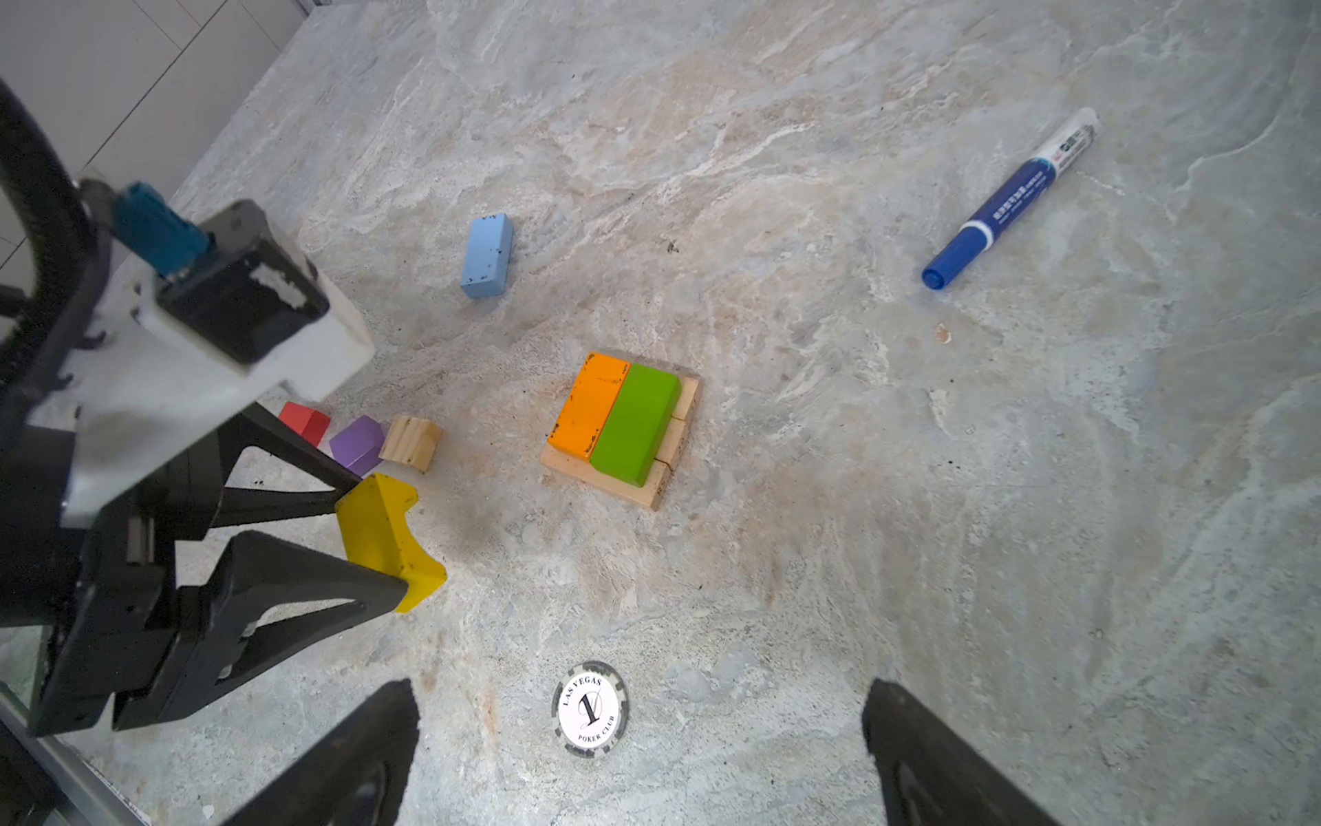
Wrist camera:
Query: Should a planner that only sees the left half of the picture be able to grasp the ridged natural wood cube located at (411, 442)?
Result: yes
Query: Leave the rightmost of the two items and take the other. Which one gets taken, the purple cube located at (358, 442) or the white poker chip located at (590, 707)?
Result: the purple cube
Query: If the aim is to nudge the purple cube located at (358, 442) so it ends up nearer the orange bar located at (590, 405), should the gripper contact the purple cube located at (358, 442) on its right or left side from the camera's perspective?
Result: left
